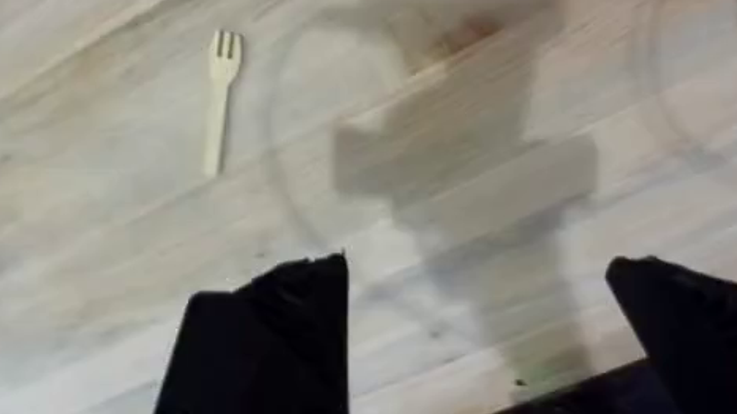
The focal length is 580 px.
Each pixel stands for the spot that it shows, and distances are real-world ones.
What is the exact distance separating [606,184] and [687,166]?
58 millimetres

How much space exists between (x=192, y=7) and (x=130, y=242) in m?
0.203

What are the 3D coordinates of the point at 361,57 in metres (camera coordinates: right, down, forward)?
(-0.006, -0.113, 0.443)

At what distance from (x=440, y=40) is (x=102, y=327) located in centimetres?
38.5

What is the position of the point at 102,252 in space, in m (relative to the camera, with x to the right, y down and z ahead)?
(-0.234, 0.040, 0.496)

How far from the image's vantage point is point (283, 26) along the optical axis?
44.2 centimetres

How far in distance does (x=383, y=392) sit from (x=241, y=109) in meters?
0.271

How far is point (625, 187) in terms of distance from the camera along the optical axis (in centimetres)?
44.7

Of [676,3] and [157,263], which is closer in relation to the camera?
[676,3]

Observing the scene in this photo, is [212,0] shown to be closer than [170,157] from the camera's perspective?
Yes

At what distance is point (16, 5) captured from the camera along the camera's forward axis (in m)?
0.456

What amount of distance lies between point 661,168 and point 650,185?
15mm

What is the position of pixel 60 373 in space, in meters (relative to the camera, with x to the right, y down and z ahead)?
(-0.290, 0.157, 0.527)

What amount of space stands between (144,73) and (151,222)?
0.404 feet

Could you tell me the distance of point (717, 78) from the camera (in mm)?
425

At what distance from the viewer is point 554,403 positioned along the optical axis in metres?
0.488

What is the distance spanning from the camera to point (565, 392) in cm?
48.8

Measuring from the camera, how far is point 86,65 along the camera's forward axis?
1.516 ft

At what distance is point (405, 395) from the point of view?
0.501m

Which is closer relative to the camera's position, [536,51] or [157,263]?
[536,51]

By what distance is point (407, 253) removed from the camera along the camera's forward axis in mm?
473
